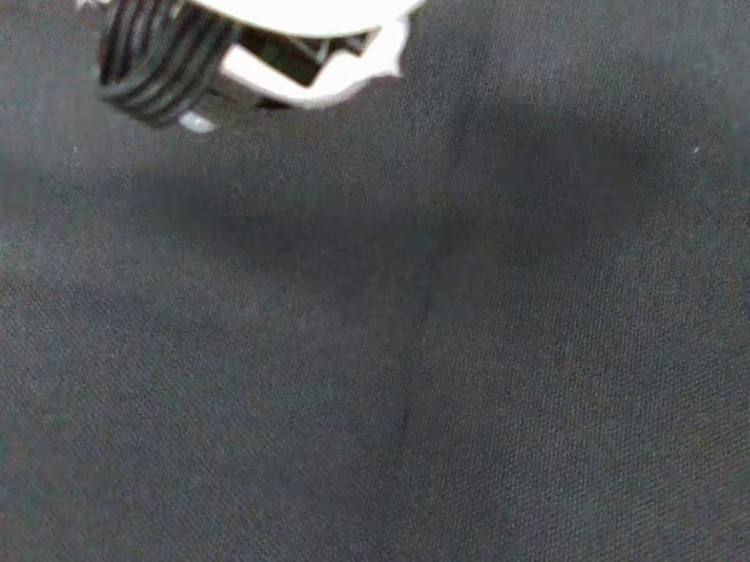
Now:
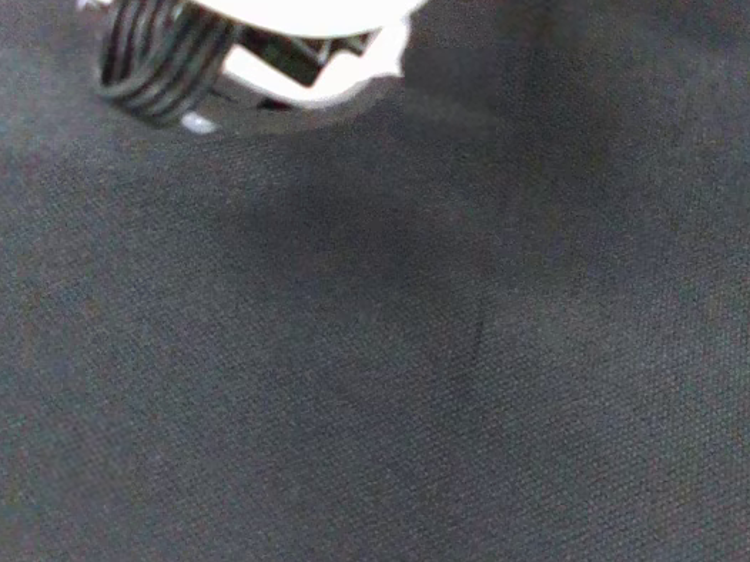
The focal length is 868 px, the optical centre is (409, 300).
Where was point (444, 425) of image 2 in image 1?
[375, 505]
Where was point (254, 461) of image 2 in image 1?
[212, 544]
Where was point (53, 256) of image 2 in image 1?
[33, 364]
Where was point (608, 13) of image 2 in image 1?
[516, 128]
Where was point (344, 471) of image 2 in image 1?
[289, 549]
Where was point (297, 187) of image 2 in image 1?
[246, 294]
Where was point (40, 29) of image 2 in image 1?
[16, 155]
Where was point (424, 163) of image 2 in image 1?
[357, 269]
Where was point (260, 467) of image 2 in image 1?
[217, 548]
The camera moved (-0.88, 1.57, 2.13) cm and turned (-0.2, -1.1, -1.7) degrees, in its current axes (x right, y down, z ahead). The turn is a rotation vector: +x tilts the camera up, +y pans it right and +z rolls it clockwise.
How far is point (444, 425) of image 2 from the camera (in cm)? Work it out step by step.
In image 1: (375, 505)
Lens distortion: small
With the camera's turn undone = (375, 505) rotated by (0.2, 1.1, 1.7) degrees = (386, 501)
Disparity in y = 501 - 425 = 76 px
Pixels from centre = 501 - 300 = 201 px
Depth = (focal length * move down - pixels from centre * move ahead) / disparity = (868 * 1.57 - 201 * 2.13) / 76 = (1362.76 - 428.13) / 76 = 934.63 / 76 = 12.3 cm
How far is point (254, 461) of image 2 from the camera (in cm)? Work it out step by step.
In image 1: (212, 544)
Lens distortion: small
With the camera's turn undone = (212, 544) rotated by (0.2, 1.1, 1.7) degrees = (223, 534)
Disparity in y = 534 - 461 = 73 px
Pixels from centre = 534 - 300 = 234 px
Depth = (focal length * move down - pixels from centre * move ahead) / disparity = (868 * 1.57 - 234 * 2.13) / 73 = (1362.76 - 498.42) / 73 = 864.34 / 73 = 11.8 cm
